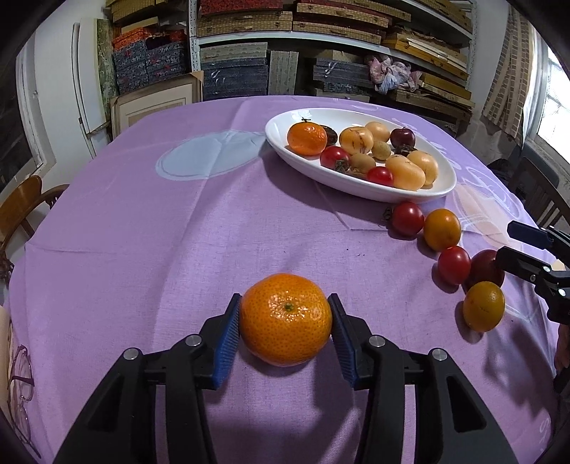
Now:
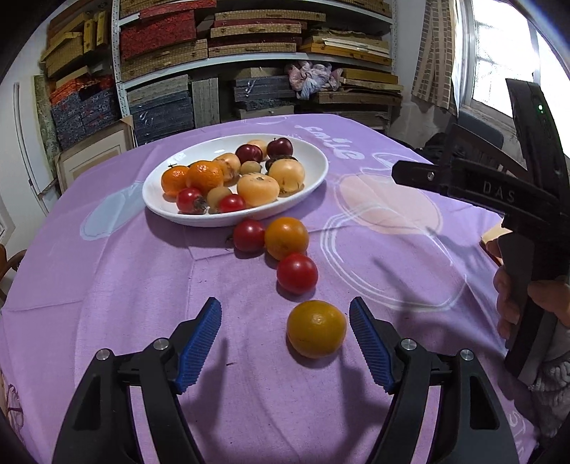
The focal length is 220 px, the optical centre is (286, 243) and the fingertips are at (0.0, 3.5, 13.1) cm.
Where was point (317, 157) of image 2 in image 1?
[439, 158]
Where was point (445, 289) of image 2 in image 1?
[528, 305]
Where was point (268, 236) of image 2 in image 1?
[433, 223]
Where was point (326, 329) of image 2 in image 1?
[495, 307]
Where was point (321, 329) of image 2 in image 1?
[493, 306]
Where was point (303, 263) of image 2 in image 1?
[464, 257]
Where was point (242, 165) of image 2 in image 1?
[374, 144]
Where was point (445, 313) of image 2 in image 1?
[527, 325]
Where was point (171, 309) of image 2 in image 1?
[329, 281]
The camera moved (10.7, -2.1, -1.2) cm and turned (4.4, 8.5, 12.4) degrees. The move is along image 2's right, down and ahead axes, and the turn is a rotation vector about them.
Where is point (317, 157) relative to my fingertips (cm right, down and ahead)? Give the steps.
In image 1: (439, 158)
Lens distortion: too large to triangulate
Depth ≈ 29.0 cm
Right of the camera ≈ 4.5 cm
Down from the camera ≈ -12.0 cm
From the fingertips = (right, down, depth) - fingertips = (4.5, -12.0, 29.0) - (0.0, 3.5, 13.1) = (4.5, -15.5, 15.9) cm
Is that point where the fingertips would close? no
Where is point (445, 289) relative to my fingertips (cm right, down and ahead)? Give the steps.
In image 1: (528, 305)
Lens distortion: too large to triangulate
Depth ≈ 16.4 cm
Right of the camera ≈ 15.1 cm
Down from the camera ≈ 4.4 cm
From the fingertips = (right, down, depth) - fingertips = (15.1, 4.4, 16.4) - (0.0, 3.5, 13.1) = (15.1, 0.9, 3.3) cm
Is that point where the fingertips would close? no
